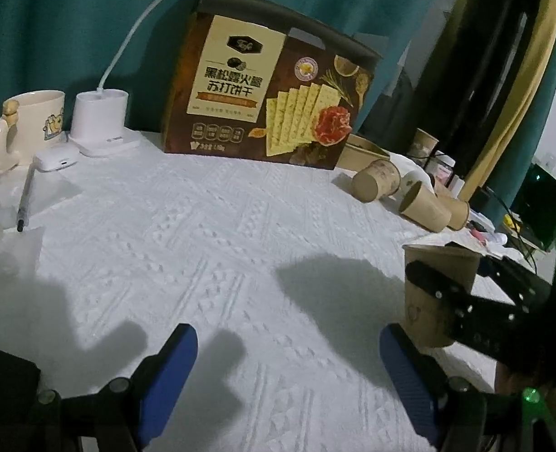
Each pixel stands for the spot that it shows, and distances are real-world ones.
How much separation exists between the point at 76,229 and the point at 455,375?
15.00 inches

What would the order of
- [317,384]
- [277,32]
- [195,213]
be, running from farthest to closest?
[277,32]
[195,213]
[317,384]

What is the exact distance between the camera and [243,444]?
0.118 metres

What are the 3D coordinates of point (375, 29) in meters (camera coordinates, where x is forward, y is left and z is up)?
(0.460, -0.200, 0.427)

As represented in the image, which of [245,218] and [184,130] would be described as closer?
[245,218]

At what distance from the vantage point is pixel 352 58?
404 mm

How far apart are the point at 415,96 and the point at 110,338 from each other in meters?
1.489

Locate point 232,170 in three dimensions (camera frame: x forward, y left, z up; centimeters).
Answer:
(40.0, 6.6, 8.2)

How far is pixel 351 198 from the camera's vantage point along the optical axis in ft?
1.514

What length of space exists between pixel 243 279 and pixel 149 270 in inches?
3.10

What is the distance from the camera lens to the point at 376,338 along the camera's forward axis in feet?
0.717

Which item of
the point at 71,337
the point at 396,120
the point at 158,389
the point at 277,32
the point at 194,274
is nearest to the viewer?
the point at 158,389

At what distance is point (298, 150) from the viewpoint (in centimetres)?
48.3

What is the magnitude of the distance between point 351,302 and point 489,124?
3.962 ft

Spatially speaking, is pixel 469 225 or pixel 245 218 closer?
pixel 245 218

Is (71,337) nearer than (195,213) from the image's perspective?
Yes

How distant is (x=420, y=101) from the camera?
45.54 inches

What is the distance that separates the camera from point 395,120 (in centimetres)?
126.4

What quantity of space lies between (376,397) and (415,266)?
0.107 metres

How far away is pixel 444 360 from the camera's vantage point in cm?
21.6

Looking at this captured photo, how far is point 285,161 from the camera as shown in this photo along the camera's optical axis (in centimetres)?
48.6

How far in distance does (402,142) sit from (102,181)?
52.57 inches

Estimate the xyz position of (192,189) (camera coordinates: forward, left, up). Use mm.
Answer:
(320, 101, 45)
